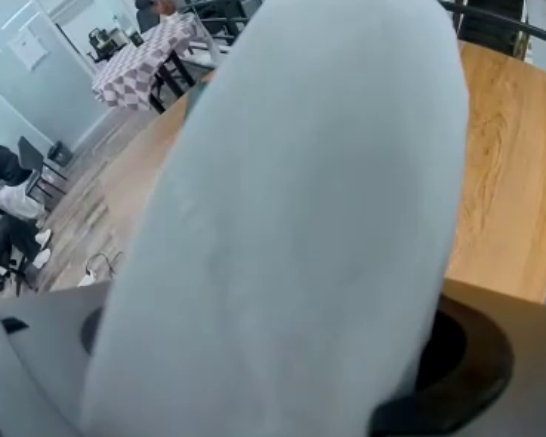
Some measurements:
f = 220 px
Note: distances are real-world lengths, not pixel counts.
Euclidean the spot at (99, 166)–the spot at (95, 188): 32.8cm
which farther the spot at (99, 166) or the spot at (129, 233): The spot at (99, 166)
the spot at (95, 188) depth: 202.4cm
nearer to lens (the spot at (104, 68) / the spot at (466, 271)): The spot at (466, 271)
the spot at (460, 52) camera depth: 36.6cm
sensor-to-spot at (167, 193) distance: 7.1cm
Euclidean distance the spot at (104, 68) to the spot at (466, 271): 245.1cm
